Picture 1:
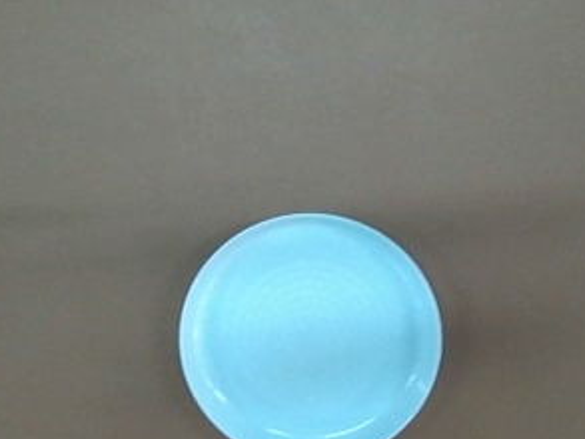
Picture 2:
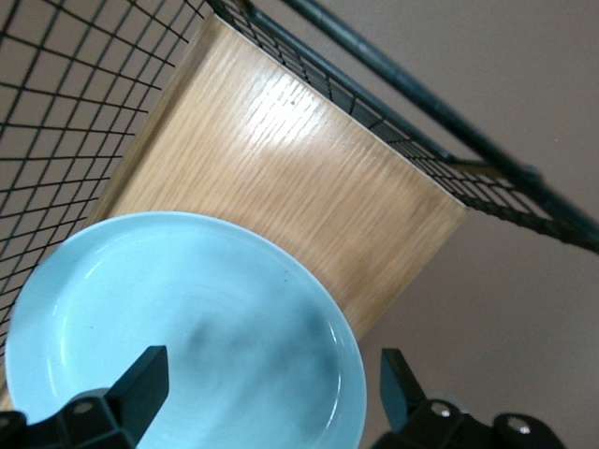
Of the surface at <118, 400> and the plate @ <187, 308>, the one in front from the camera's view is the surface at <118, 400>.
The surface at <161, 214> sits 16.8 cm from the camera.
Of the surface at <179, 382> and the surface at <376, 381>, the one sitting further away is the surface at <376, 381>.
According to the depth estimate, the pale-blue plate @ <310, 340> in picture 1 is 55.5 cm from the camera.
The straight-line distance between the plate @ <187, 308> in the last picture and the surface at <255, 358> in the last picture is 4.2 cm.
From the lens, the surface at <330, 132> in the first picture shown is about 53.9 cm away.
